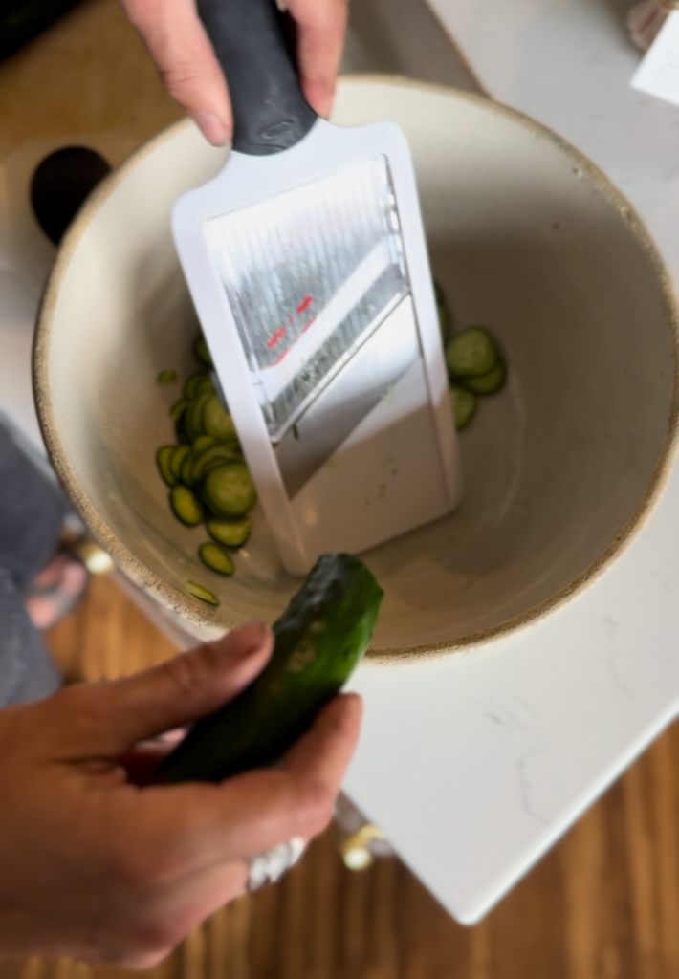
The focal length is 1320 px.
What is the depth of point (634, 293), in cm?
56.5
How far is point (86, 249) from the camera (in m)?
0.560
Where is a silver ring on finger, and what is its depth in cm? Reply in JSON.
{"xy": [273, 863], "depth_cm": 41.3}
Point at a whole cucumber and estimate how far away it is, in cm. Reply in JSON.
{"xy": [288, 677], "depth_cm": 43.5}
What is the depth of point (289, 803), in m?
0.403
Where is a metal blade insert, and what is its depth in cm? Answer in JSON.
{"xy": [310, 282], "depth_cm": 56.4}
